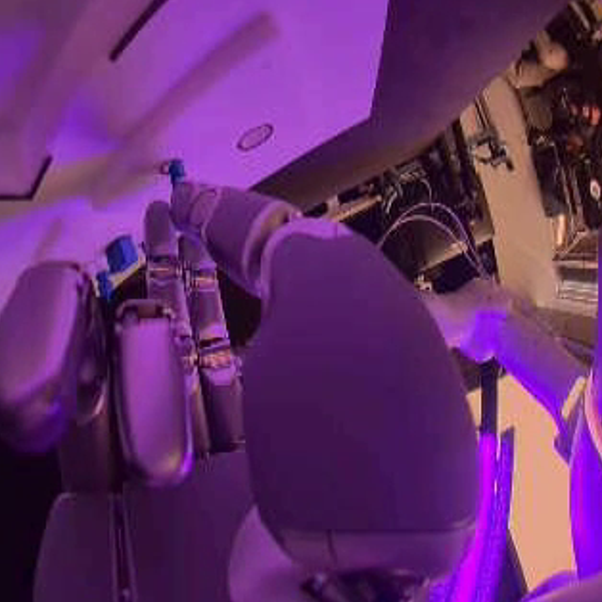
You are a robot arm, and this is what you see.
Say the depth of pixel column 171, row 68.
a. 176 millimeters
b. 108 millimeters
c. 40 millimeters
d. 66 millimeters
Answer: d. 66 millimeters
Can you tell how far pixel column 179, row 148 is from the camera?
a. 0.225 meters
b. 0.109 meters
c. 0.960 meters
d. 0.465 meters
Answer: b. 0.109 meters
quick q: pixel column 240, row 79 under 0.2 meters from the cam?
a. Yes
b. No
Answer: a. Yes
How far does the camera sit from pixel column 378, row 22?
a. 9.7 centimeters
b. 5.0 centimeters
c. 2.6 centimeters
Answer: a. 9.7 centimeters
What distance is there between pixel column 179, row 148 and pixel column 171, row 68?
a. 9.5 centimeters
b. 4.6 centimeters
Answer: b. 4.6 centimeters
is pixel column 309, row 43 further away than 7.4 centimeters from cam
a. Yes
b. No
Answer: a. Yes
